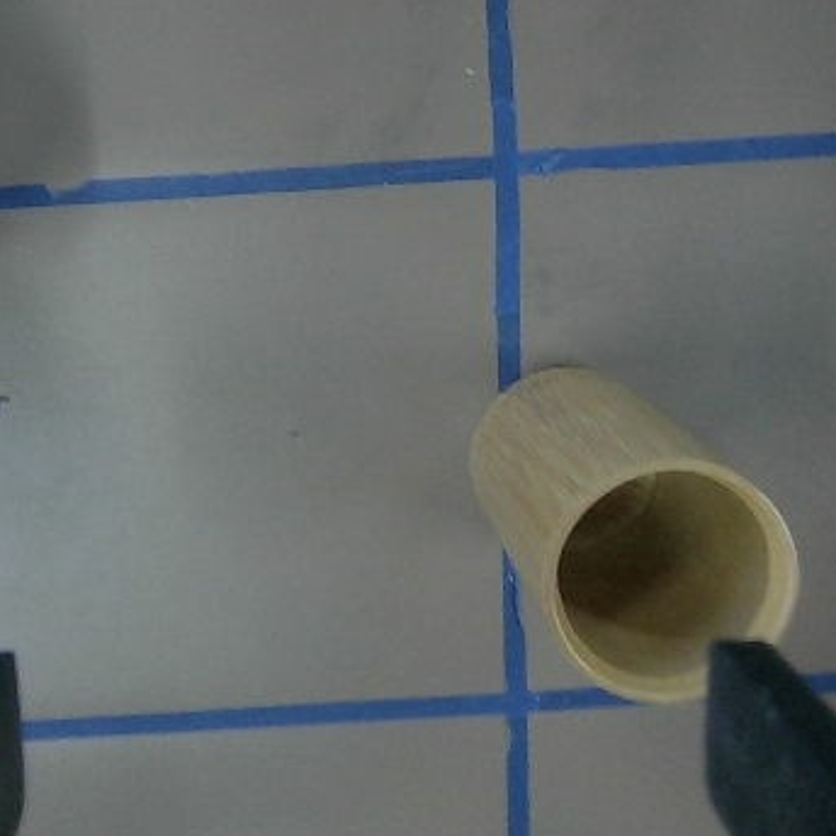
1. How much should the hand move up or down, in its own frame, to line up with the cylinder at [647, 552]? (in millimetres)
down by 88 mm
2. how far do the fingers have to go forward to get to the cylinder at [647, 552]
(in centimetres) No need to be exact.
about 28 cm
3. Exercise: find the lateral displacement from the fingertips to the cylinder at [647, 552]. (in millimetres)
right by 136 mm
